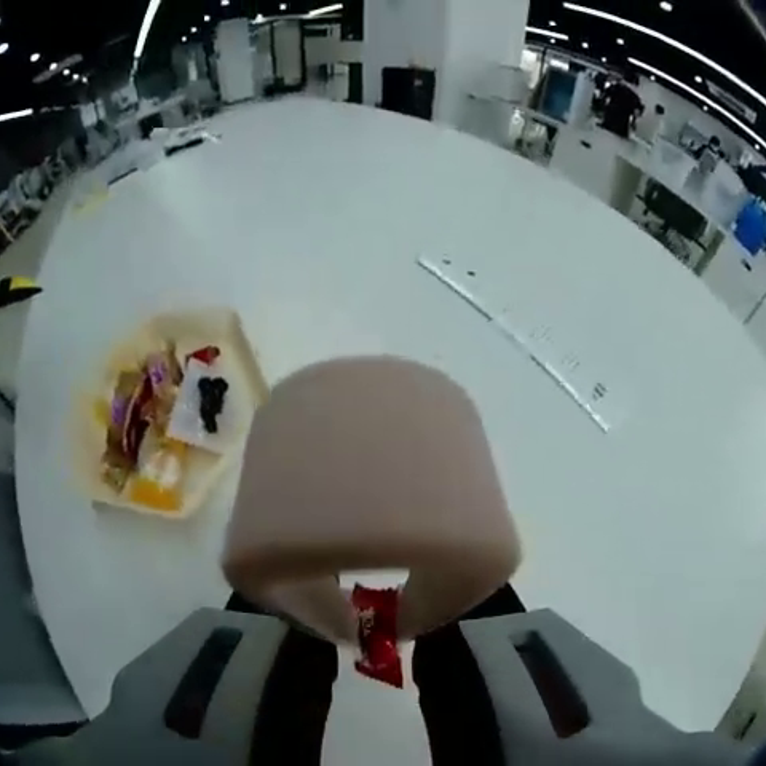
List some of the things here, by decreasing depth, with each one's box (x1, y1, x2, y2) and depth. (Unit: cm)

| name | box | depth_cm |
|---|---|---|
| white cabinet | [551, 129, 621, 203] | 139.7 |
| white ruler | [418, 257, 626, 432] | 33.4 |
| colorful snack packet | [145, 342, 184, 436] | 25.2 |
| colorful snack packet | [102, 370, 152, 492] | 22.1 |
| colorful snack packet | [129, 439, 187, 514] | 21.7 |

